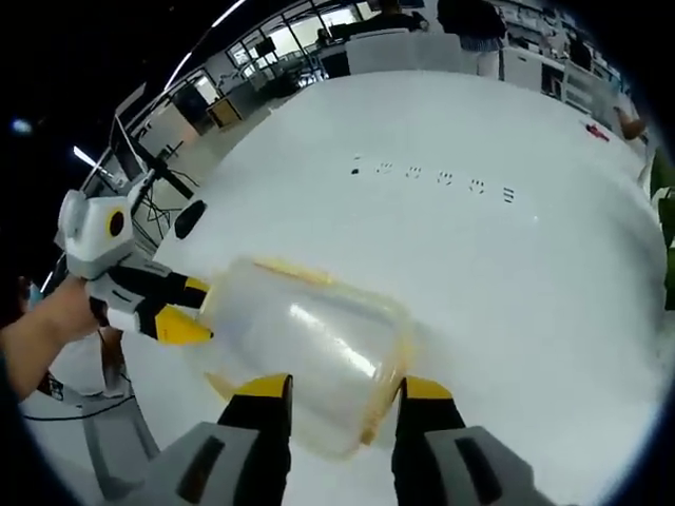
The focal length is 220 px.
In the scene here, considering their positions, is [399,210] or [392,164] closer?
[399,210]

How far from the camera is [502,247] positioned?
0.599ft

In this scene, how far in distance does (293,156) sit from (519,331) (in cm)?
44.7

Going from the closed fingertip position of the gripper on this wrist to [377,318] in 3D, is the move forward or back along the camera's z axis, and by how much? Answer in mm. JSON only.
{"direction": "forward", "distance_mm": 53}

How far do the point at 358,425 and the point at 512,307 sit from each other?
16.8cm

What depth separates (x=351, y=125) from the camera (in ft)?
1.245

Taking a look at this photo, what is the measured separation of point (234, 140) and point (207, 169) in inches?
24.16

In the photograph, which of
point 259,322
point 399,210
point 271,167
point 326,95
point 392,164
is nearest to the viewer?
point 259,322

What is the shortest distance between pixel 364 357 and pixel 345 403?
4.0 cm

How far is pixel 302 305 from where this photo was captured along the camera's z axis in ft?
0.682

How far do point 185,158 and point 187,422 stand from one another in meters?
4.560

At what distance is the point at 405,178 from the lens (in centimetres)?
26.5

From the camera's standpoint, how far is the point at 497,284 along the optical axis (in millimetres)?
171

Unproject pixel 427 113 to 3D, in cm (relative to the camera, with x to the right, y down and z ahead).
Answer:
(17.2, -30.1, 32.8)

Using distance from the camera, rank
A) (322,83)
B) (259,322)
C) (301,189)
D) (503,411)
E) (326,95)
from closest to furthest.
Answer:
(503,411), (259,322), (301,189), (326,95), (322,83)

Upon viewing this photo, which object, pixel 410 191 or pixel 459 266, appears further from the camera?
pixel 410 191

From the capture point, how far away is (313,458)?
0.497 ft

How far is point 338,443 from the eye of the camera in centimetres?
14.4

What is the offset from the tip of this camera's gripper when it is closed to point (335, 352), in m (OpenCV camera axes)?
(-0.014, 0.014, 0.047)

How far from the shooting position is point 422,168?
10.42 inches

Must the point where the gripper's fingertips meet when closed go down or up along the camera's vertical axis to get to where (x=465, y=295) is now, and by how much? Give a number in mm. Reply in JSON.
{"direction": "up", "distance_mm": 31}

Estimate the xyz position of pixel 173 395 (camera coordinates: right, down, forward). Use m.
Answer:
(-0.268, 0.206, 0.240)

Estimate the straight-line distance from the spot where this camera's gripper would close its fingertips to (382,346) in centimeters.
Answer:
4.7

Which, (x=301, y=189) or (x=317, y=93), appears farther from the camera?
(x=317, y=93)

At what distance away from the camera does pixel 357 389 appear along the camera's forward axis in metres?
0.154

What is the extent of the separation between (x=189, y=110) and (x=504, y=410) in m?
5.401

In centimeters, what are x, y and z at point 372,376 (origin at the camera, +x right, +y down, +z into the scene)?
(2.6, 8.3, 15.5)
